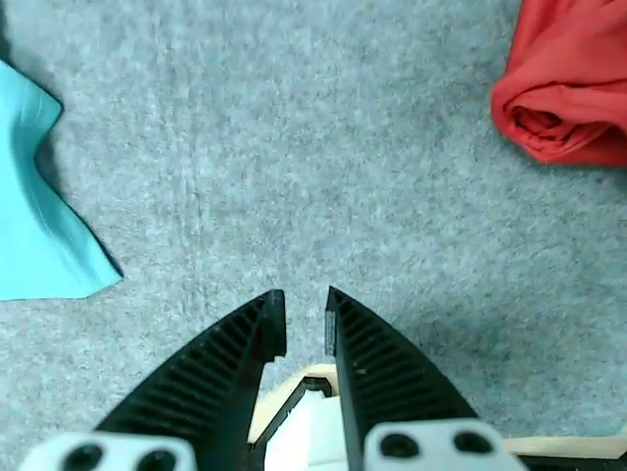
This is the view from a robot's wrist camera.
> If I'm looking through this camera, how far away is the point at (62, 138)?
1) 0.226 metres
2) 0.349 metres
1
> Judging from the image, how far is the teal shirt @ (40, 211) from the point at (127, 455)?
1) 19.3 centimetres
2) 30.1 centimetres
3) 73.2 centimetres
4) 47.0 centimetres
1
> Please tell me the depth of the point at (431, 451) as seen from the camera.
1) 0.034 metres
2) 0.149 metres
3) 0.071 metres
3
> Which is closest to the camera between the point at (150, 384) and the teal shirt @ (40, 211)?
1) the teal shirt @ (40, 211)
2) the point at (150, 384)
2
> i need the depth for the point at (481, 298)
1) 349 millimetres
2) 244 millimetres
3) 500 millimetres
2
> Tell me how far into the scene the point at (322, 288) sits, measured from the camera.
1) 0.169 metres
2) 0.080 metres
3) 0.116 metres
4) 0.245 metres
4
